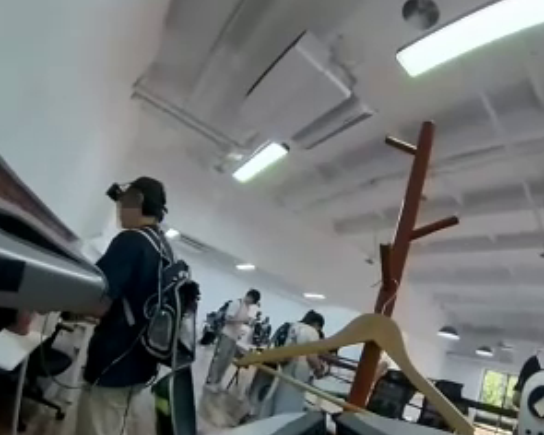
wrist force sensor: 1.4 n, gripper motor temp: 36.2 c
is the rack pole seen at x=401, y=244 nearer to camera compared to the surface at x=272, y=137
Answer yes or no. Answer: Yes
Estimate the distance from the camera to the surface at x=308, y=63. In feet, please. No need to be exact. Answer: I'd estimate 6 feet.
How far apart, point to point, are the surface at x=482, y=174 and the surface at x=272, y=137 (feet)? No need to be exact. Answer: About 8 feet.
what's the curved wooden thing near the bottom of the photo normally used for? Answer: hanging up clothes
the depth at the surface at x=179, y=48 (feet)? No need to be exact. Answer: It's 9 feet away.
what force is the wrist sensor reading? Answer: 1.4 n
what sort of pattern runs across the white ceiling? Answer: straight raised lines, like beams
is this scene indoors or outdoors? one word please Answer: indoors
